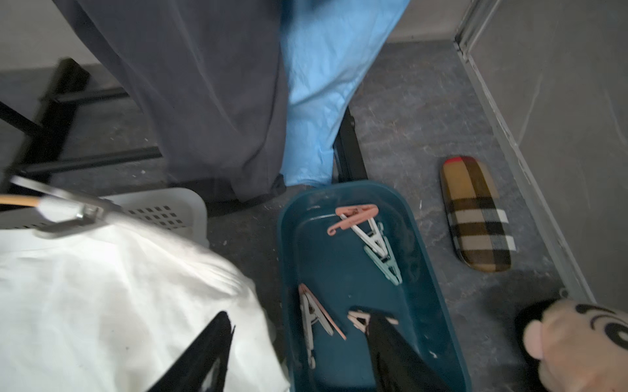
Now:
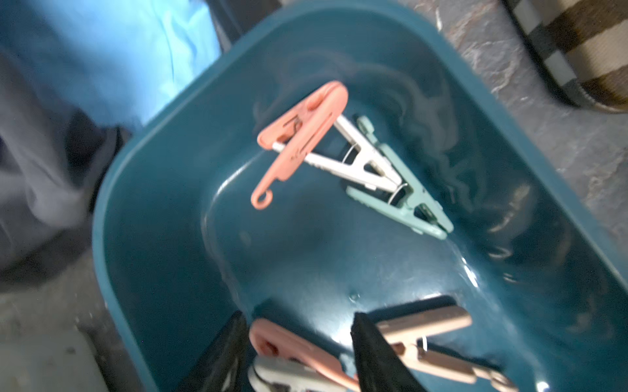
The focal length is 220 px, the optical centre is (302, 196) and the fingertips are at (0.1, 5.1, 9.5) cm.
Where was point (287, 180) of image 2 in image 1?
[343, 230]
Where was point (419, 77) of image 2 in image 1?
[406, 220]
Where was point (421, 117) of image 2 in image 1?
[402, 233]
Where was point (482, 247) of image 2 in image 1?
[412, 295]
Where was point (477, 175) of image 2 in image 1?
[417, 265]
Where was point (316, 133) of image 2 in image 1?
[361, 219]
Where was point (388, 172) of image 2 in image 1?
[383, 247]
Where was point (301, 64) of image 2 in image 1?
[366, 194]
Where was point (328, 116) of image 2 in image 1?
[368, 215]
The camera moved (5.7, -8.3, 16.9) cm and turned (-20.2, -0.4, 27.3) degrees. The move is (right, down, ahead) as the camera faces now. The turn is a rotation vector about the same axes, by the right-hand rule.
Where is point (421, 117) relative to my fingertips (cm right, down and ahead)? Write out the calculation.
Same point in image 1: (402, 233)
Lens distortion: small, but non-square pixels can throw off triangulation
Depth ~ 10.2 cm
Right of the camera ~ 5.5 cm
Down from the camera ~ -3.5 cm
From the fingertips = (right, down, depth) - fingertips = (5.5, -3.5, 10.2) - (0.1, 5.1, 9.5) = (5.4, -8.6, 0.7) cm
Is that point where the fingertips would close? no
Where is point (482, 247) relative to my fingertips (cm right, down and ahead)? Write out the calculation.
Same point in image 1: (412, 295)
Lens distortion: small, but non-square pixels can throw off triangulation
Depth ~ 11.9 cm
Right of the camera ~ 9.8 cm
Down from the camera ~ 2.6 cm
From the fingertips = (right, down, depth) - fingertips = (9.8, 2.6, 11.9) - (0.1, 5.1, 9.5) = (9.7, -2.5, 2.4) cm
Is that point where the fingertips would close? no
